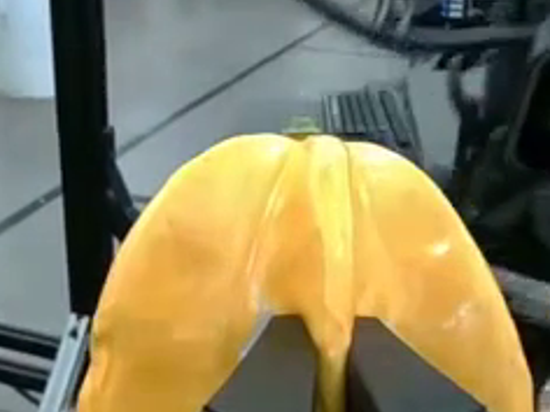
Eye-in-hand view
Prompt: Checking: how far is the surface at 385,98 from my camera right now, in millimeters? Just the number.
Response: 1469

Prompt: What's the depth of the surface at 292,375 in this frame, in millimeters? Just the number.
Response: 83

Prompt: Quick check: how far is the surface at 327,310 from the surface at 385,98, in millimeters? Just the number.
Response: 1400

